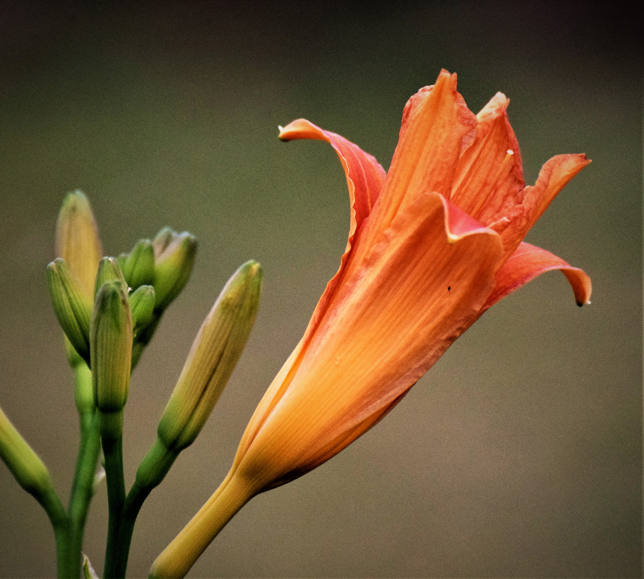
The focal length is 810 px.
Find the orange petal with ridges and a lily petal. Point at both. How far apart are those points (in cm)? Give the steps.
Orange petal with ridges: at (375, 337), depth ~ 14.7 cm
Lily petal: at (359, 206), depth ~ 15.3 cm
Gap across the image ~ 2.5 cm
Depth gap = 15.3 - 14.7 = 0.6 cm
Straight-line distance = sqrt(gap across the image**2 + depth gap**2) = sqrt(2.5**2 + 0.6**2) = 2.6 cm
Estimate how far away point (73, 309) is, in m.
0.16
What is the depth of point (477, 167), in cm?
16.1
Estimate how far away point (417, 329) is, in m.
0.15
